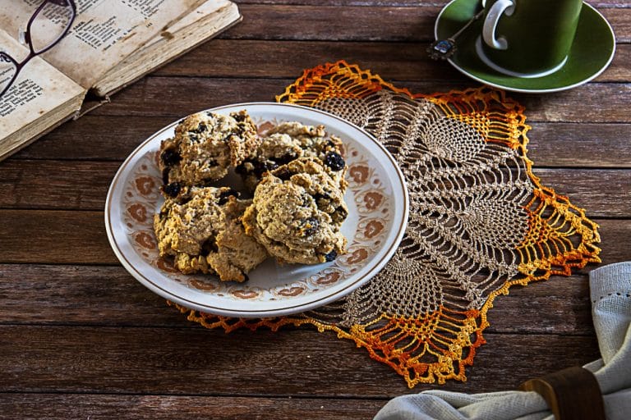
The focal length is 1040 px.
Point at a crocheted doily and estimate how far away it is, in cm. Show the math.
Position in the image: (445, 222)
Edge pixels: (432, 380), (452, 91)
Size in pixels = √((452 - 432)² + (380 - 91)²) = 290 px
Actual size ≈ 20.3 cm
Depth = focal length × actual size / size in pixels = 1040 × 20.3 / 290 = 72.8 cm
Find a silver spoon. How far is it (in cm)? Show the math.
Position in the image: (450, 42)
Edge pixels: (430, 57), (483, 11)
Size in pixels = √((483 - 430)² + (57 - 11)²) = 70 px
Actual size ≈ 5.7 cm
Depth = focal length × actual size / size in pixels = 1040 × 5.7 / 70 = 84.7 cm
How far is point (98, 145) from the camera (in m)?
0.79
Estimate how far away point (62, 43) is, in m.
0.84
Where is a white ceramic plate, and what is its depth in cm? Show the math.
Position in the image: (270, 277)
Edge pixels: (110, 243), (406, 213)
Size in pixels = √((406 - 110)² + (243 - 213)²) = 298 px
Actual size ≈ 19.8 cm
Depth = focal length × actual size / size in pixels = 1040 × 19.8 / 298 = 69.1 cm
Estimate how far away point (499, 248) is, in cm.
71.2
